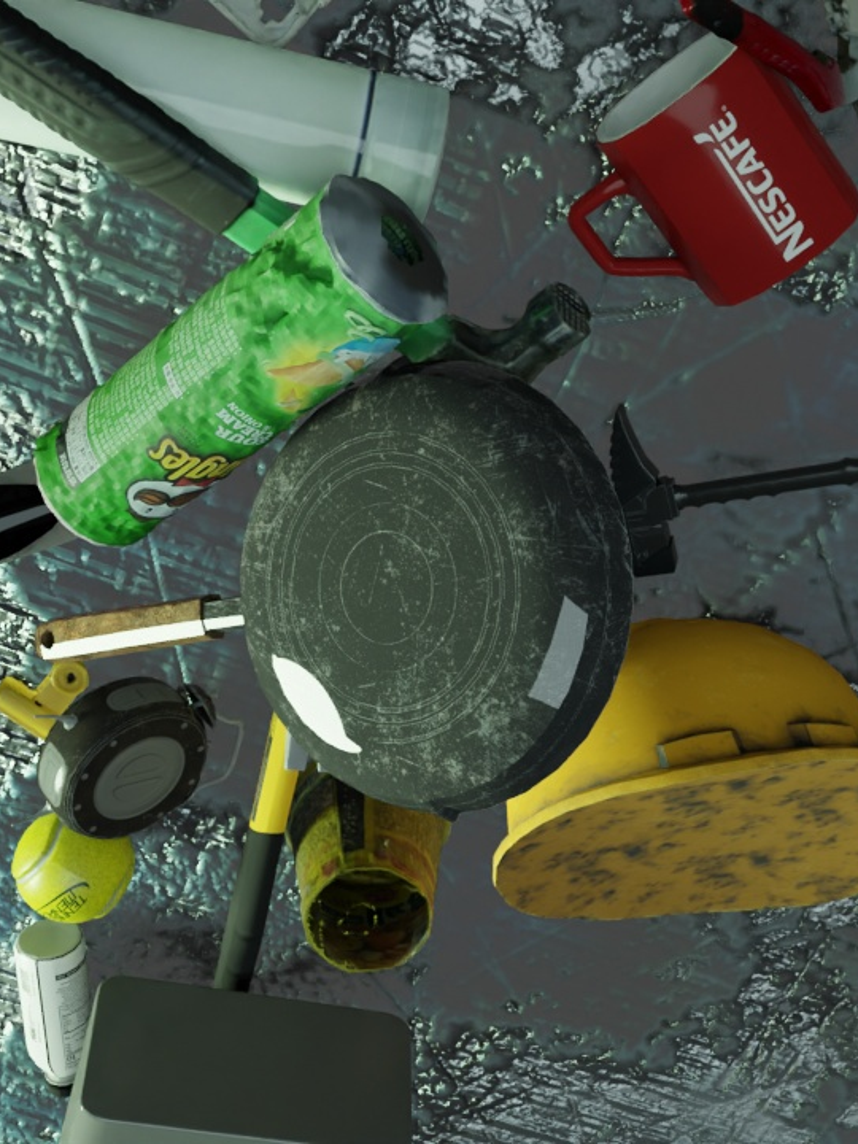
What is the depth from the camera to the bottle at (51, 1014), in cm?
88.3
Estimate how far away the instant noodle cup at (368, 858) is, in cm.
81.1
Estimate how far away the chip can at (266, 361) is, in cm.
65.2
